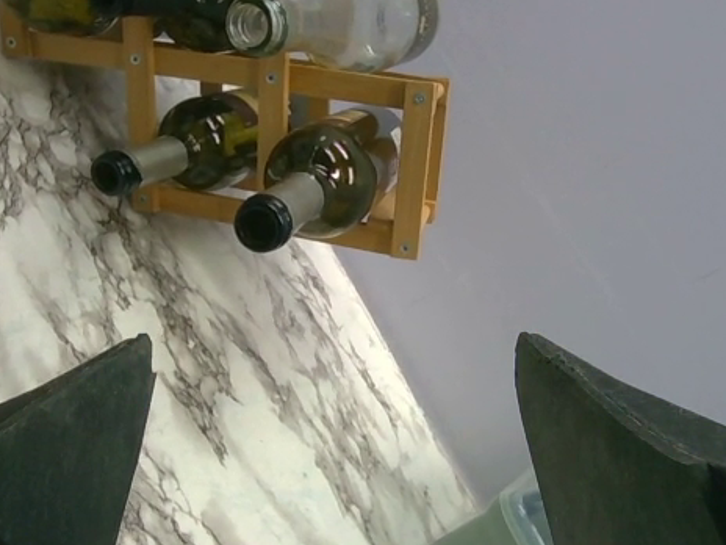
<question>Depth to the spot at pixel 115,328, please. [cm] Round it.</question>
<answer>Looks like 40 cm.</answer>
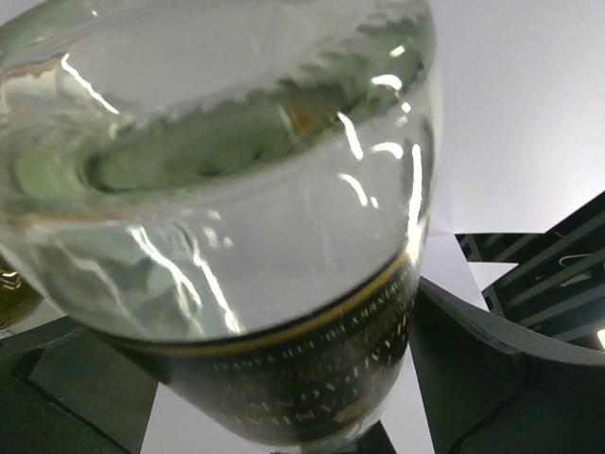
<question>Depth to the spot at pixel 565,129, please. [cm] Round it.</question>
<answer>Looks like 70 cm.</answer>
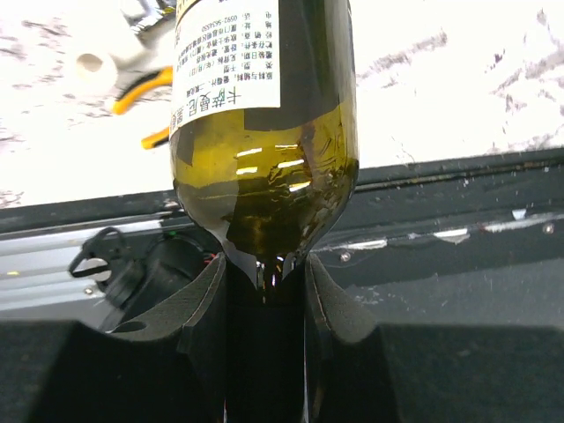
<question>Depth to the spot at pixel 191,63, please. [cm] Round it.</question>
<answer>Looks like 12 cm.</answer>
